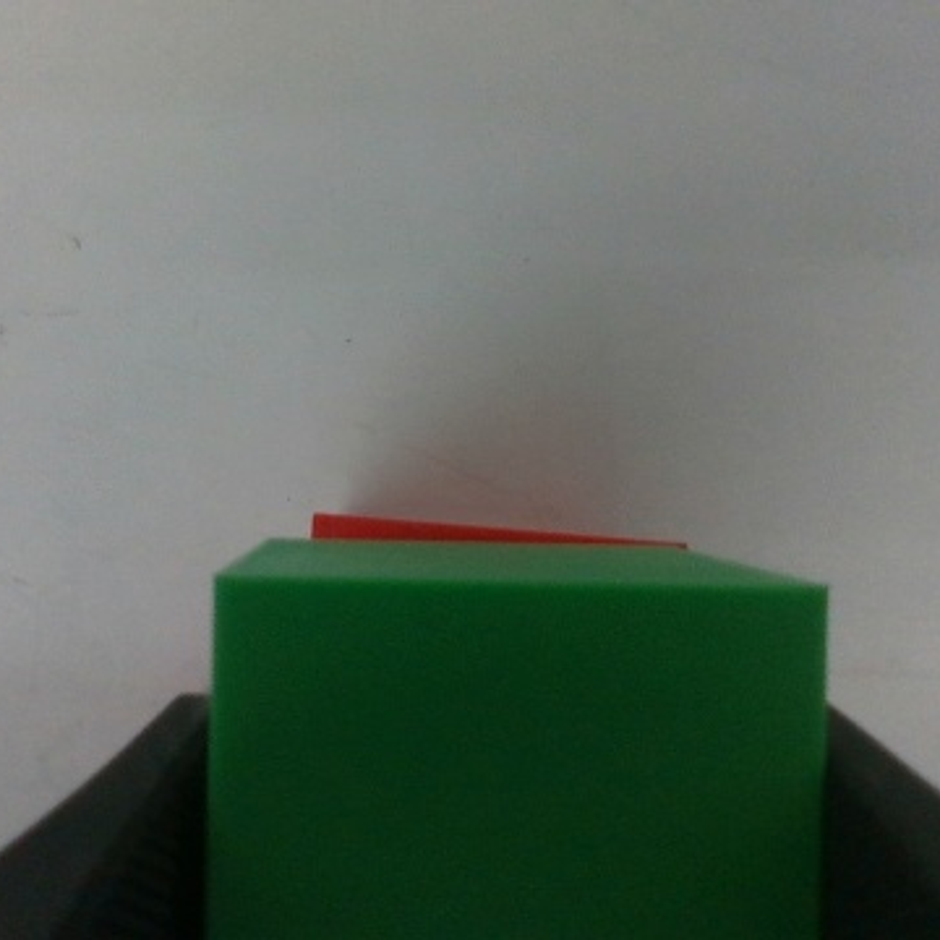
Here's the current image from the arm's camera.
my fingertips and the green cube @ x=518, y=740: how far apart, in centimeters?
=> 1.4 centimeters
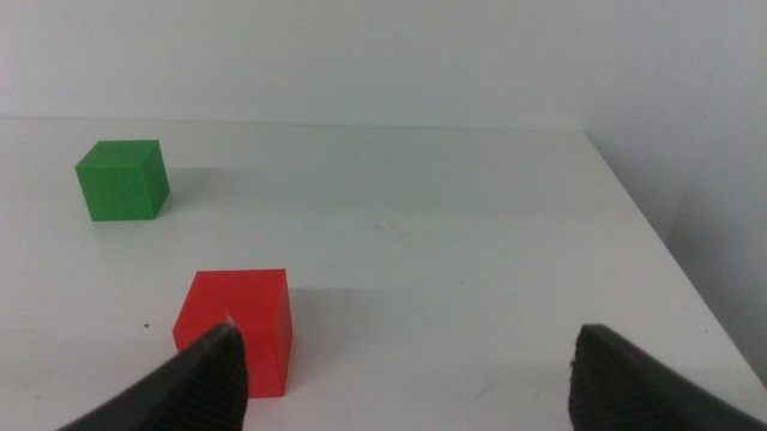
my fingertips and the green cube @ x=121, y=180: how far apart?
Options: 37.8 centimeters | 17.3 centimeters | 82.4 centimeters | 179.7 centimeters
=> 37.8 centimeters
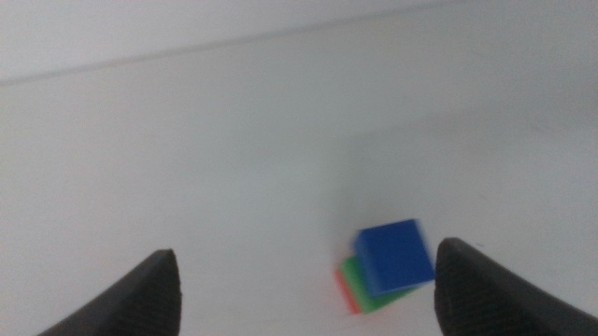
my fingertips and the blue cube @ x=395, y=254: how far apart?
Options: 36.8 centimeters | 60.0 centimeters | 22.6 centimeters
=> 22.6 centimeters
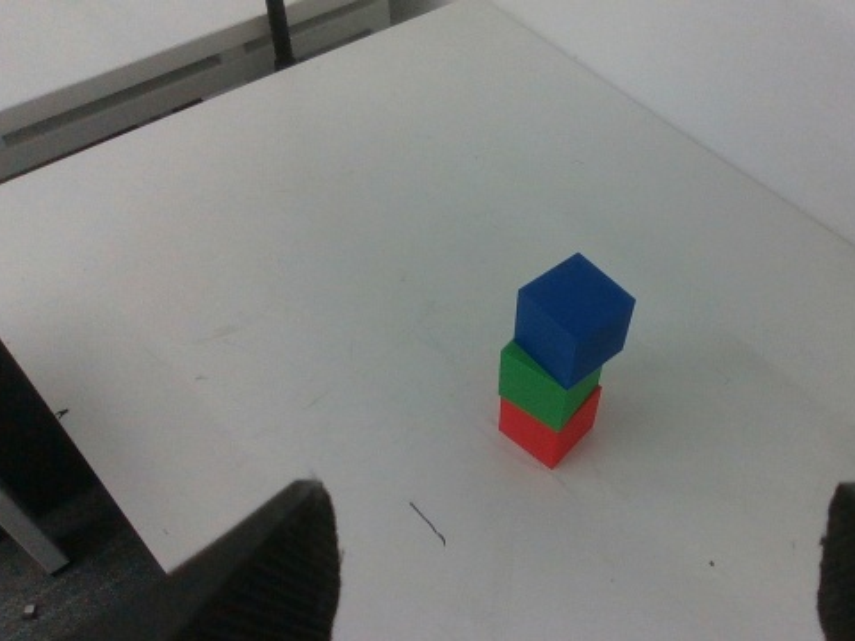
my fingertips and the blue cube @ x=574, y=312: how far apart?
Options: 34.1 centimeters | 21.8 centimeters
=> 34.1 centimeters
